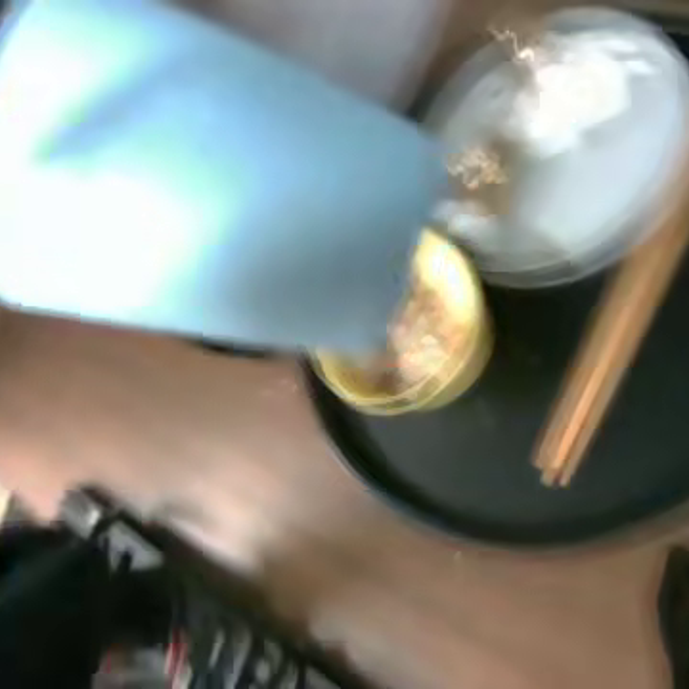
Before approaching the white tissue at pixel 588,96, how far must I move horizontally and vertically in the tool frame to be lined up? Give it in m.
Go 0.131 m to the right and 0.050 m up.
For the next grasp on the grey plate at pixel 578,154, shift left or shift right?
For the grey plate at pixel 578,154, it's right.
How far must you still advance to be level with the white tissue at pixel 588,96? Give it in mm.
Something like 357 mm.
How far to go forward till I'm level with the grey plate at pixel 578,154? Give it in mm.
354 mm in the pointing direction.
